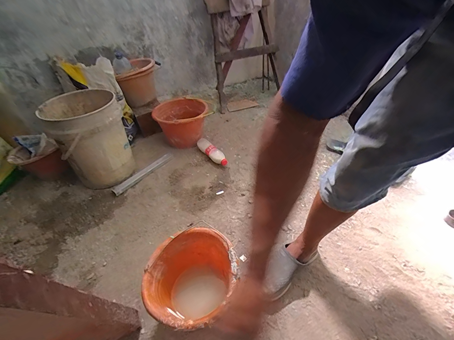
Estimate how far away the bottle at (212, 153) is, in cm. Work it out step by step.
Edge pixels: (198, 140), (227, 164)
Real span ~ 19.3 cm
Span in pixels = sqrt((227 - 198)**2 + (164 - 140)**2) = 38 px
Focal length ~ 240 px
Distance = focal length * real span / span in pixels = 240 * 19.3 / 38 = 121.9 cm
